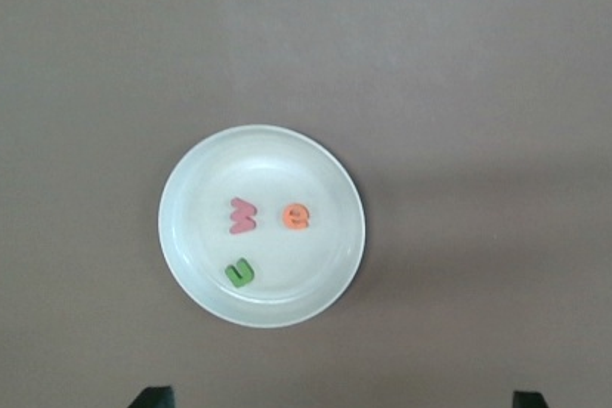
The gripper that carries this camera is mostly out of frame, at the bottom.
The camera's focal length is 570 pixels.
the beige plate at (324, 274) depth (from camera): 569mm
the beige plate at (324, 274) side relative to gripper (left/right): Left
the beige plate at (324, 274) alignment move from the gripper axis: Left: 47mm; down: 66mm
